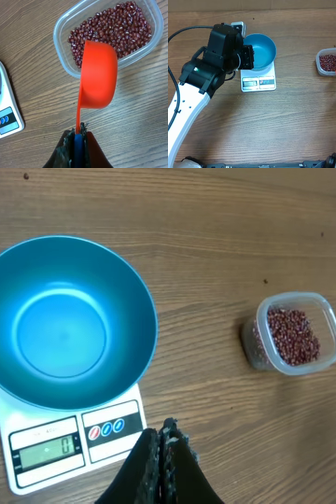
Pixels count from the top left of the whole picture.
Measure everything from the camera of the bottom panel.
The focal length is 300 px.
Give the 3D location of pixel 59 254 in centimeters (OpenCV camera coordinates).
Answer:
(-11.0, -8.2, 30.4)

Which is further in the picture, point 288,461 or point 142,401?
point 288,461

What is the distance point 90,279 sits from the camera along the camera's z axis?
1.105 feet

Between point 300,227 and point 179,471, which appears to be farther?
point 300,227

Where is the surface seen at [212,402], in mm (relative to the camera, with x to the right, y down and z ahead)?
(63, 95, 433)

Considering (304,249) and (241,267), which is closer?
(241,267)

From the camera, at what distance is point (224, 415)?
43.6cm

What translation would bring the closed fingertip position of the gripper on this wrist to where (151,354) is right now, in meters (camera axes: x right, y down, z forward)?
(-0.014, -0.016, 0.202)

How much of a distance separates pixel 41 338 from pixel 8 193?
0.213 metres

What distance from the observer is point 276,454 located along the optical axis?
45.6 centimetres

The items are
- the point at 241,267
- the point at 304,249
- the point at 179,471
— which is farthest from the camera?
the point at 304,249

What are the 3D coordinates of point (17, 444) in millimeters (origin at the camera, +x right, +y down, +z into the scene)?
(-150, 108, 298)

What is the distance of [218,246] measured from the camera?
527 millimetres

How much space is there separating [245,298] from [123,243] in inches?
8.75

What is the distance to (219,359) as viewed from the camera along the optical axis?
0.460 metres

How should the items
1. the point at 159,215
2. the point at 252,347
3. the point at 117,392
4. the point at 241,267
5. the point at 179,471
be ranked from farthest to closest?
1. the point at 241,267
2. the point at 159,215
3. the point at 252,347
4. the point at 117,392
5. the point at 179,471

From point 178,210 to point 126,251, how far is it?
13.7 cm

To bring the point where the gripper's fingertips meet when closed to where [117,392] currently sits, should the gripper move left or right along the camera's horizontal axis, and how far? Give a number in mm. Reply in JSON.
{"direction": "left", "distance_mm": 45}

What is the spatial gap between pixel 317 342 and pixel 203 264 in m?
0.232

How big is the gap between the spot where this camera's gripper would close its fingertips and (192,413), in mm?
330

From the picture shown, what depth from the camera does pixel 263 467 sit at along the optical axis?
441 millimetres

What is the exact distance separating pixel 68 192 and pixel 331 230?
0.590 meters

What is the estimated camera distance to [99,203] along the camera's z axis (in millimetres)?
444

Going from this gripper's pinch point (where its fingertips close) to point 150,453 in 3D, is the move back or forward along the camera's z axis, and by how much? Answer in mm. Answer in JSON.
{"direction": "back", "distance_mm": 20}

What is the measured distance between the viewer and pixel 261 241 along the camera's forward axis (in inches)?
23.00

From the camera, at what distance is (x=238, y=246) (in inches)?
21.64
